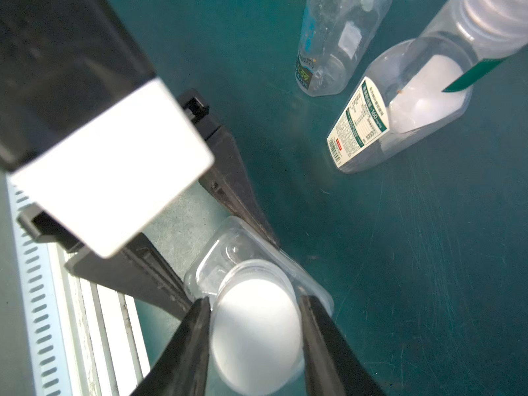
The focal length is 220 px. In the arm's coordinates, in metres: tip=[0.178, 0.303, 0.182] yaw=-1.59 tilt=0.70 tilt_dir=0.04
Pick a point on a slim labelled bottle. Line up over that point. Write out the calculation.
Slim labelled bottle: at (413, 91)
Where the gripper would land: (249, 311)
Offset right in the picture ≈ 0.104 m
Offset up in the picture ≈ 0.117 m
Picture right, in the arm's axes = (cos(yaw), sin(yaw)) = (cos(-1.59), sin(-1.59)) = (-0.019, -1.000)
Picture up, in the arm's axes = (-sin(yaw), cos(yaw)) = (1.000, -0.019)
Move = offset right × picture right + offset up × picture up = 0.104 × (-0.019, -1.000) + 0.117 × (1.000, -0.019) = (0.115, -0.106) m
New position = tip + move = (0.178, 0.303) + (0.115, -0.106) = (0.293, 0.197) m
Distance to move = √(0.115² + (-0.106)²) = 0.156 m
Lined up before the move (within 0.02 m)? 0.156 ≥ 0.02, so no
